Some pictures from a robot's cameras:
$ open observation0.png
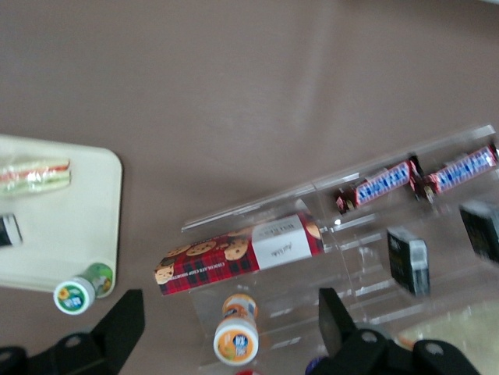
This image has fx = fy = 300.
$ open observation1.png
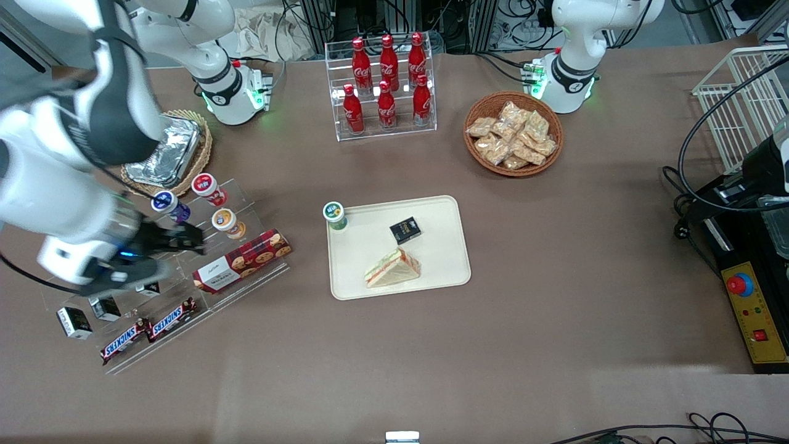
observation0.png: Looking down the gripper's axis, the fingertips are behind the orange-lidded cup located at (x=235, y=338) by 19.4 centimetres.
